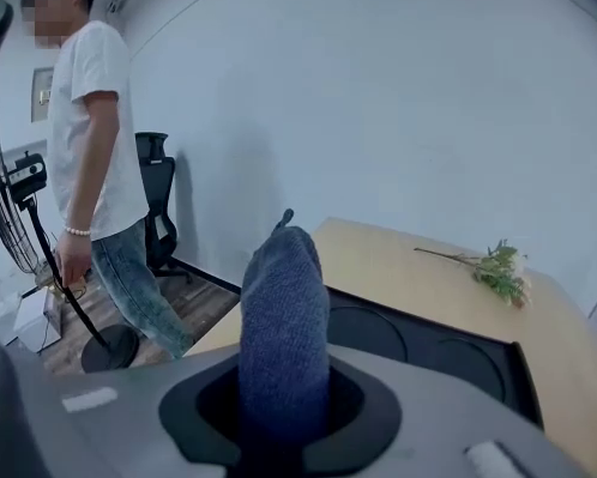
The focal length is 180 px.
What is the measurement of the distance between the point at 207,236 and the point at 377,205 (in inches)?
41.80

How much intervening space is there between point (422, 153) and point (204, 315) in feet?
4.857

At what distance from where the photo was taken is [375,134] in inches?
24.45

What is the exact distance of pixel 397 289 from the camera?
0.318 meters

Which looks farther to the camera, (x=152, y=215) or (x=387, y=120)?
(x=152, y=215)

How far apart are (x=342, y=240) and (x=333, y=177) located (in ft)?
1.185

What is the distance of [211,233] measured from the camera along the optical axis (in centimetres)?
114.3

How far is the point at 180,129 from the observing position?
3.120ft

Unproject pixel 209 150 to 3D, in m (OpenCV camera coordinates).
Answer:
(-0.511, -0.525, 0.930)

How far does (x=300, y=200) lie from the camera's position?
0.839 meters

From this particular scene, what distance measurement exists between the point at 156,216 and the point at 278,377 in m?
1.299

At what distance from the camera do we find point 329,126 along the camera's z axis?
67.3 cm

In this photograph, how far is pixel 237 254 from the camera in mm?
1117

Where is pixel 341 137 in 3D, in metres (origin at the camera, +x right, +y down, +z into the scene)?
(0.173, -0.408, 0.673)

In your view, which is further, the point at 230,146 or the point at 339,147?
the point at 230,146

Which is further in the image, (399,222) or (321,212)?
(321,212)

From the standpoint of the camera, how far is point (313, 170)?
767 mm
